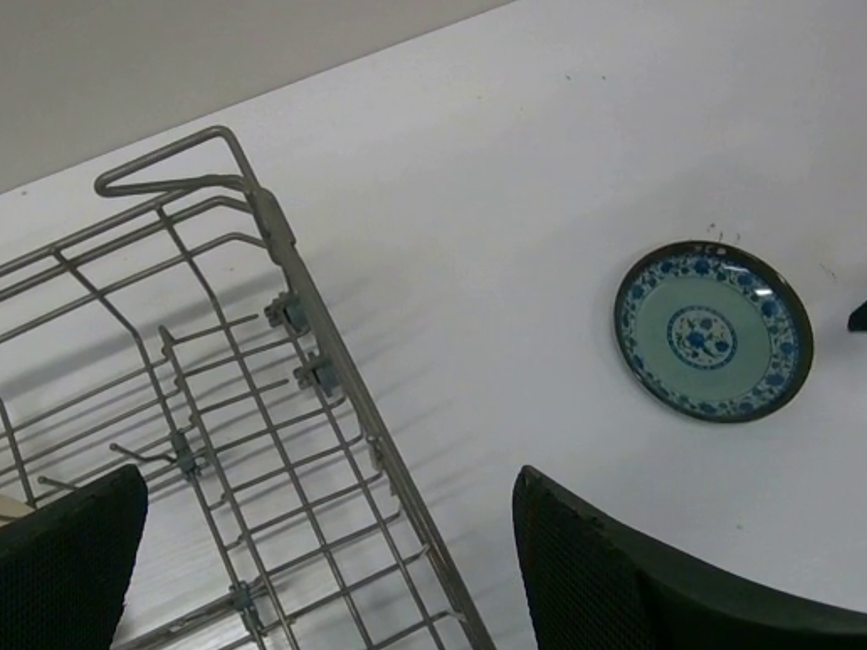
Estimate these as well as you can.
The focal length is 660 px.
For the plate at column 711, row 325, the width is 15.1 centimetres.
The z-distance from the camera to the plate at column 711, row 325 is 51.3 centimetres.
